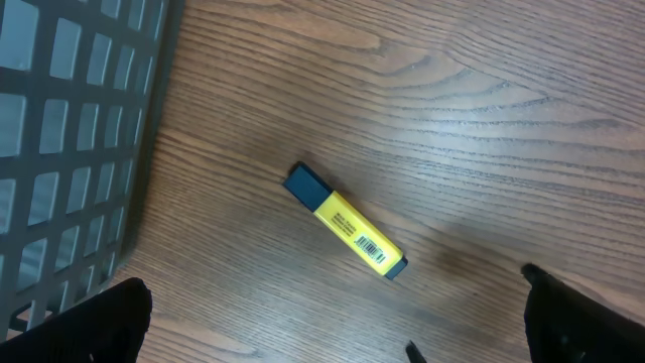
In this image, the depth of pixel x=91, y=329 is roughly 6.8 cm.
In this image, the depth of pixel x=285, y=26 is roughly 25.3 cm.
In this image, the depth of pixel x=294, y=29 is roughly 25.3 cm.
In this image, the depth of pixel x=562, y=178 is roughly 24.9 cm.
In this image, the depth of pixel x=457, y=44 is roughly 24.3 cm.
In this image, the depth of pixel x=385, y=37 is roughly 24.7 cm.
